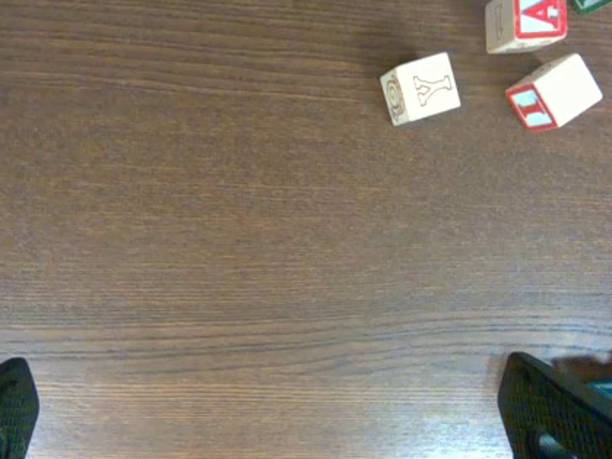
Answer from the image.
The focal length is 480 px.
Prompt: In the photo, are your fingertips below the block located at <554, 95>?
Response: Yes.

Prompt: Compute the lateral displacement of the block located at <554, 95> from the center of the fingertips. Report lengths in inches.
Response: Relative to the jaws, the side-to-side position of the block located at <554, 95> is 6.2 in to the right.

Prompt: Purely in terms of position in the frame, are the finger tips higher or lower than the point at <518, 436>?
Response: The finger tips are higher in the frame.

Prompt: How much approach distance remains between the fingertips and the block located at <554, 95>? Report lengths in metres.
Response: Moving straight along its axis, the tool tip reaches the level of the block located at <554, 95> after 0.194 m.

